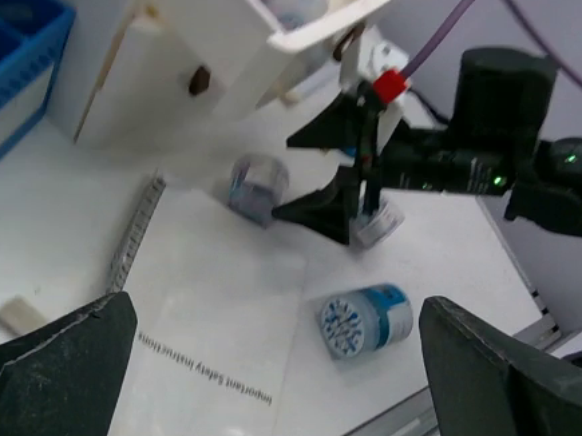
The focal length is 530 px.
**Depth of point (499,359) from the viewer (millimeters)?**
94

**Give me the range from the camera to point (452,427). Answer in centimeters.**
11.6

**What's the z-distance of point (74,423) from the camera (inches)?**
4.3

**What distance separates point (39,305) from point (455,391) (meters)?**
0.358

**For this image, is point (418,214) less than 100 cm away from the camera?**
Yep

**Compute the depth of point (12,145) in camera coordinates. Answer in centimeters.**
43.3

